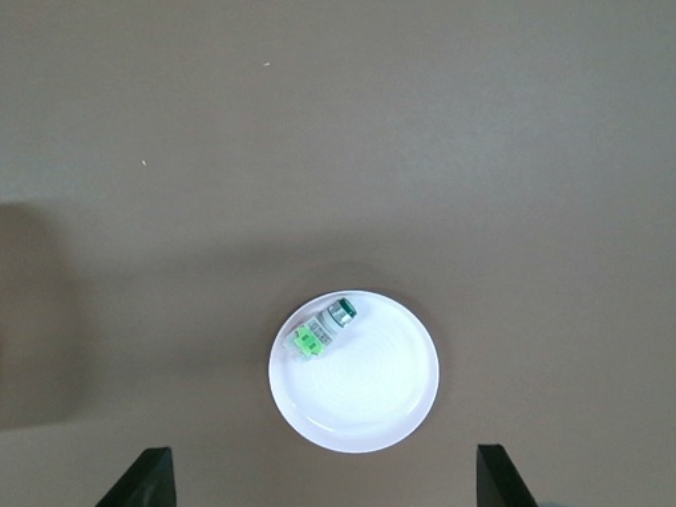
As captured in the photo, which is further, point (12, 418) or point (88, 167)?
point (12, 418)

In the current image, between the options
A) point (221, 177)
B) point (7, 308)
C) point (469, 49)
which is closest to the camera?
point (469, 49)

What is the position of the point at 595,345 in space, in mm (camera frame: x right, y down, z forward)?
(280, 100, 542)

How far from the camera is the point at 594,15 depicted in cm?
50.2

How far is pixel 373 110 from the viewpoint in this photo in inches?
20.92

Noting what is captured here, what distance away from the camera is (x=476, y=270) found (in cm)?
54.2

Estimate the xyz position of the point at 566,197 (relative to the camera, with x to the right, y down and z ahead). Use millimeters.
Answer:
(238, -59, 525)

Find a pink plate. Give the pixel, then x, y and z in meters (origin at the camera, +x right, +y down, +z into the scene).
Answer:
(369, 413), at (0.036, 0.179, 0.568)

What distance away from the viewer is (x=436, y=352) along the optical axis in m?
0.545

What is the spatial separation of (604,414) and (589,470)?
68 millimetres

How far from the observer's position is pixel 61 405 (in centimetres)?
60.1

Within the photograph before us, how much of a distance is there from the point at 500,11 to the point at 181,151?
35.6 cm

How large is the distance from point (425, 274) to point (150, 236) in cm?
30.1

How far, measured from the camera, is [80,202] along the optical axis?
0.569m

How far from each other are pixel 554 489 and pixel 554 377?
134mm

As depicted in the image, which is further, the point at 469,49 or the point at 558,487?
the point at 558,487

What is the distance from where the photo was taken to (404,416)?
0.562m

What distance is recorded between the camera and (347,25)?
52.3cm
